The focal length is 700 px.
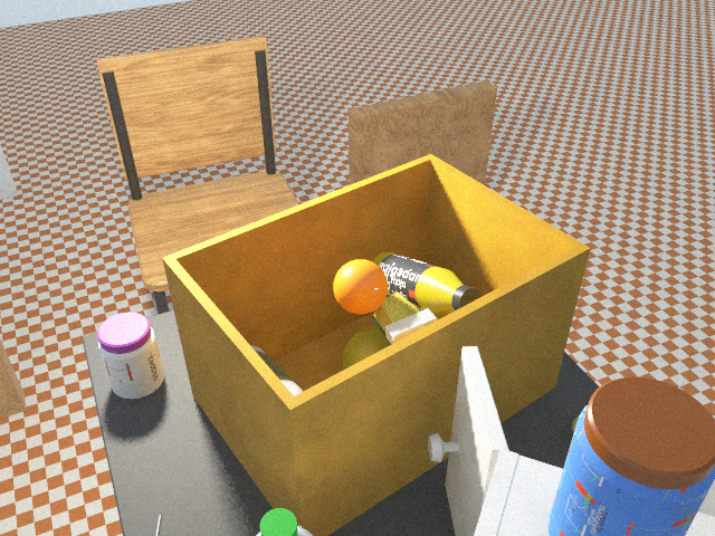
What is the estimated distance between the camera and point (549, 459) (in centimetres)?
80.2

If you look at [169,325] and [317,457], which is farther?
[169,325]

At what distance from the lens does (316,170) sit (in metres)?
2.921

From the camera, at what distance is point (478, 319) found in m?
0.687

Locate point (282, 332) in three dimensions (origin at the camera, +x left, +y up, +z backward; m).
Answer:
(0.098, -0.084, -0.903)

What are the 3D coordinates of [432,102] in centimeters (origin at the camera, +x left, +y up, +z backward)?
(-24.8, 54.7, -229.6)

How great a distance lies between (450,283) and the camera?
76.1 cm

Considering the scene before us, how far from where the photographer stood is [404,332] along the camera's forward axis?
752mm

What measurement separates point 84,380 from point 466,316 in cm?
161.5

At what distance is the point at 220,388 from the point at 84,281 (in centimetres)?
177.9

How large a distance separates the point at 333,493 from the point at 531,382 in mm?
288

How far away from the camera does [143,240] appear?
1.742m

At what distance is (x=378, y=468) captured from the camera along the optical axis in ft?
2.355

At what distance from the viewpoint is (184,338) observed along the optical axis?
79.6 centimetres

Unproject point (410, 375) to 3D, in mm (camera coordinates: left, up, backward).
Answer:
(-51, -103, -664)

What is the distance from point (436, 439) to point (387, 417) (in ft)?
0.170

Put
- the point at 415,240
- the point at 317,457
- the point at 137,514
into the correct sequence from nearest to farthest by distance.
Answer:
the point at 317,457, the point at 137,514, the point at 415,240

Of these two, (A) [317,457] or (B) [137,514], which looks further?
(B) [137,514]

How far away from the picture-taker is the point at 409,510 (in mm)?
750

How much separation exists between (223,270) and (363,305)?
0.543ft

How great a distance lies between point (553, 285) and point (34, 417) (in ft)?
5.326

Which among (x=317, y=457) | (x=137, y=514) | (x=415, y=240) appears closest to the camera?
(x=317, y=457)
